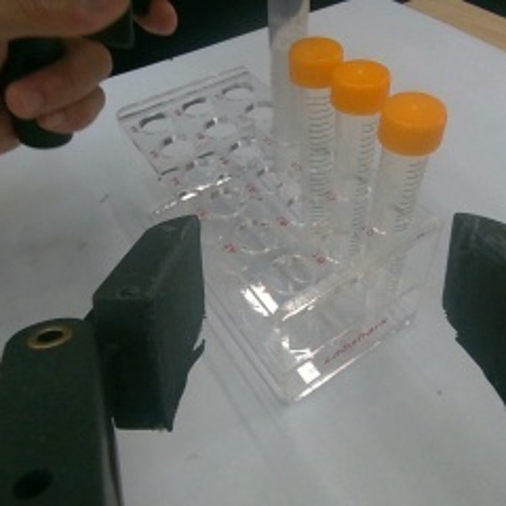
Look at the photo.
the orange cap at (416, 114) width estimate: 2.0 centimeters
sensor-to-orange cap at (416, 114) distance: 14.3 centimeters
